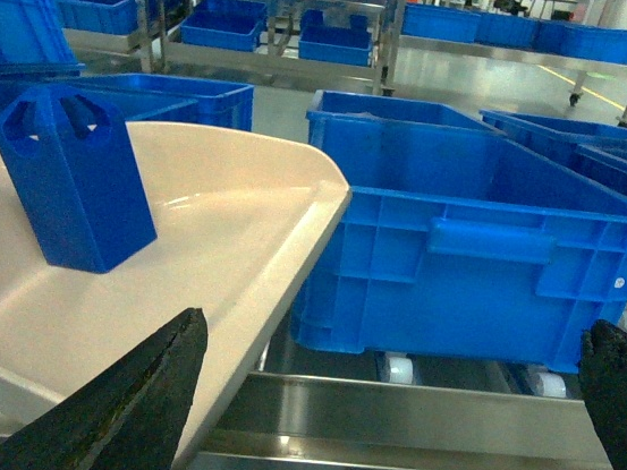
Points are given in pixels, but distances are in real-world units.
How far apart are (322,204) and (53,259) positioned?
156mm

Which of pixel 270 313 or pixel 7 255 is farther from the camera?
pixel 7 255

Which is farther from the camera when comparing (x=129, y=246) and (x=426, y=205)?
(x=426, y=205)

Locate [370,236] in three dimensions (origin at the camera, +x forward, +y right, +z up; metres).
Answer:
(0.377, 0.047, -0.001)

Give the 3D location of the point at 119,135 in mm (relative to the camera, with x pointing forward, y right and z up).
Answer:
(255, -106, 55)

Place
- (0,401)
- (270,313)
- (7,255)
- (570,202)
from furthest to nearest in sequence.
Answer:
(570,202)
(7,255)
(270,313)
(0,401)

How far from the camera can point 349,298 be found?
1.328 feet

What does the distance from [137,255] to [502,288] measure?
299 mm

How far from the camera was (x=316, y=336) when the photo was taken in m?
0.424

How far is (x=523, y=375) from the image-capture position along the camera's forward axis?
441mm

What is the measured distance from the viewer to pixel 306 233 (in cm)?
25.9

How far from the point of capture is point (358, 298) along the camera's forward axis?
405 millimetres

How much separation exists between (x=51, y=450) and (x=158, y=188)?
0.900 ft

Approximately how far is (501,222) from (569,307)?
113 millimetres

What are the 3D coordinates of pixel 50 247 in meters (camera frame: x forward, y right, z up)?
(0.255, -0.143, -0.007)

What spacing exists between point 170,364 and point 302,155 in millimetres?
258

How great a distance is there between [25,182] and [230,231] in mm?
110

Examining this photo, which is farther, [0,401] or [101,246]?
[101,246]

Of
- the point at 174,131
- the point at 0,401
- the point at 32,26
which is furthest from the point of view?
the point at 32,26

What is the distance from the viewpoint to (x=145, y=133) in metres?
0.322

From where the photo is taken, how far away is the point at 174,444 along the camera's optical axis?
0.280 ft

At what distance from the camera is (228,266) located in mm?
262

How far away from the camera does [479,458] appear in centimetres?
37.9
